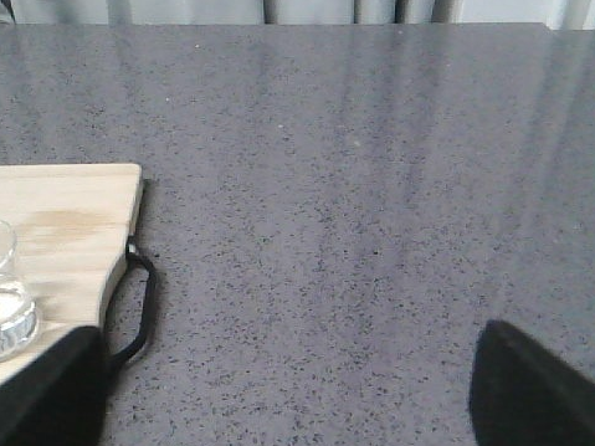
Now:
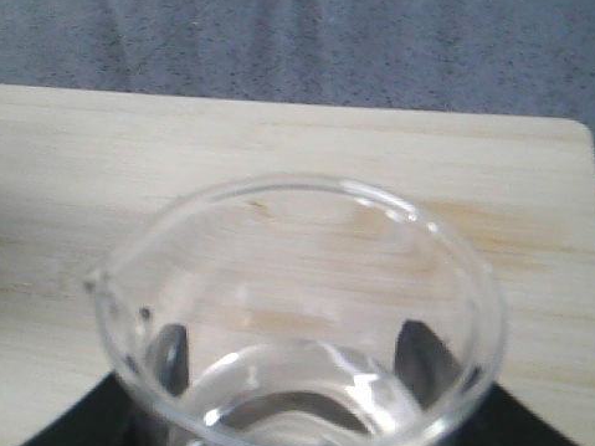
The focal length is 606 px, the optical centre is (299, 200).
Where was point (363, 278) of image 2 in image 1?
[23, 248]
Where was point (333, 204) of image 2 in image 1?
[11, 218]
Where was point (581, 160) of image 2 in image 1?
[130, 184]
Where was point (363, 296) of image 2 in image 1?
[22, 255]
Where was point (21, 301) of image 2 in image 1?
out of view
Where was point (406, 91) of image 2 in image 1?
[66, 148]
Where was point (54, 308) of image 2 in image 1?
out of view
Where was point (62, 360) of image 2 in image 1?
out of view
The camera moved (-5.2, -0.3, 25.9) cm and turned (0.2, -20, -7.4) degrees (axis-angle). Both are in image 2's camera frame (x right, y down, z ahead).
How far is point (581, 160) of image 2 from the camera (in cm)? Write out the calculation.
Same point in image 1: (130, 184)
Lens distortion: small
With the camera's turn undone = (130, 184) rotated by (-0.2, 20, 7.4) degrees = (348, 179)
Parallax in x = 348 - 581 = -233 px
Pixels from centre = 348 - 299 = 49 px
Depth = (focal length * move right - pixels from centre * move ahead) / parallax = (606 * (-5.2) - 49 * 25.9) / (-233) = (-3151.2 - 1269.1) / (-233) = -4420.3 / (-233) = 19.0 cm
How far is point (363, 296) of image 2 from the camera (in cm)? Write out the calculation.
Same point in image 1: (22, 255)
Lens distortion: small
With the camera's turn undone = (22, 255) rotated by (-0.2, 20, 7.4) degrees = (246, 232)
Parallax in x = 246 - 363 = -117 px
Pixels from centre = 246 - 299 = -53 px
Depth = (focal length * move right - pixels from centre * move ahead) / parallax = (606 * (-5.2) - (-53) * 25.9) / (-117) = (-3151.2 - (-1372.7)) / (-117) = -1778.5 / (-117) = 15.2 cm
